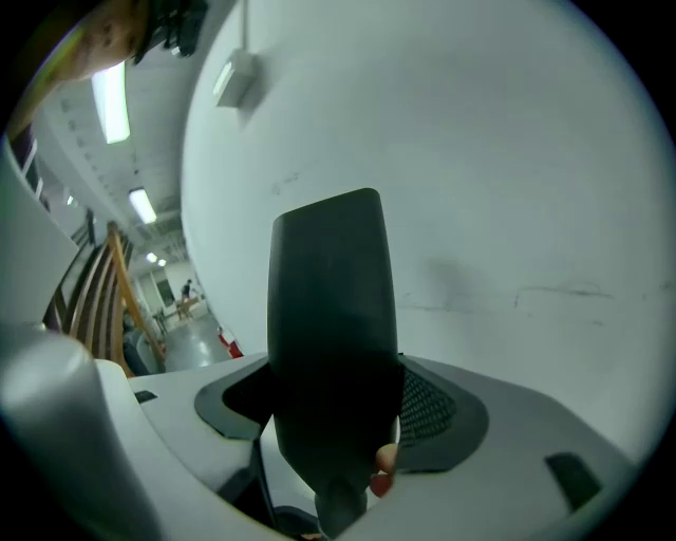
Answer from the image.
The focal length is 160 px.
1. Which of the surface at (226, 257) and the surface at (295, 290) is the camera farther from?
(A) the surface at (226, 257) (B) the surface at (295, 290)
A
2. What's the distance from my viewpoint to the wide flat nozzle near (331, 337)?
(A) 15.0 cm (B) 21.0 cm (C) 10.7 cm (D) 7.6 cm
D
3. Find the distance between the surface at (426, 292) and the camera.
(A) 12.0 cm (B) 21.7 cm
A
